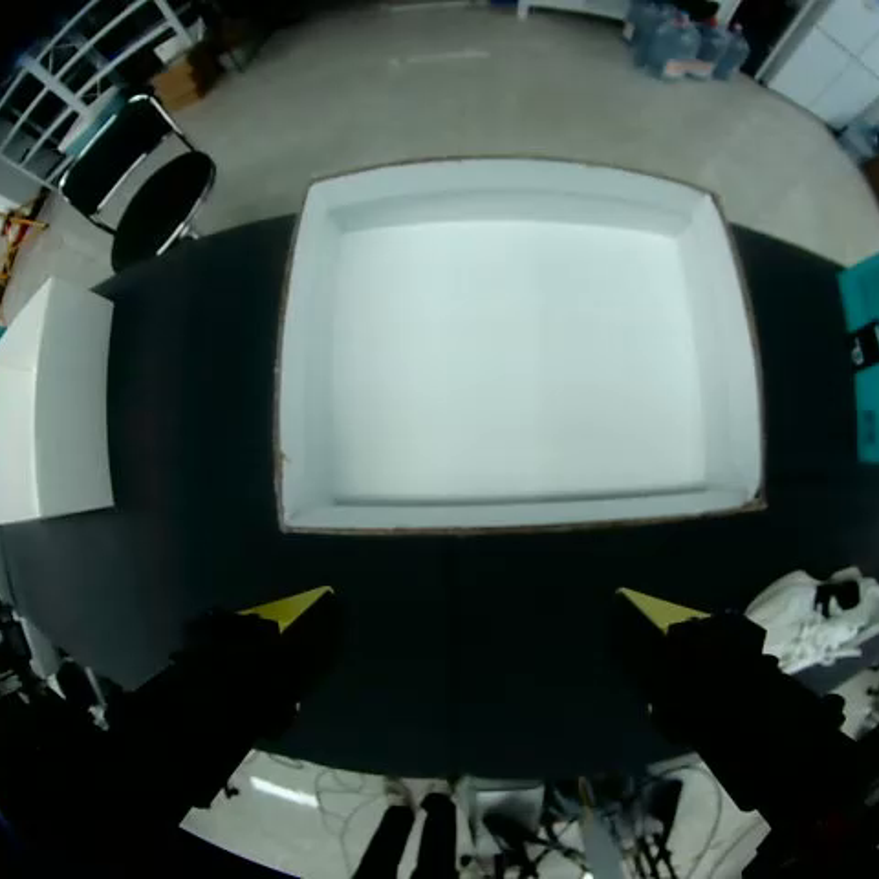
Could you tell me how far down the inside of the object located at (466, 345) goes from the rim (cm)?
9.4 cm
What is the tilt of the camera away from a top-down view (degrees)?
6 degrees
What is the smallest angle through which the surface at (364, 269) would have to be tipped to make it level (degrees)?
0 degrees
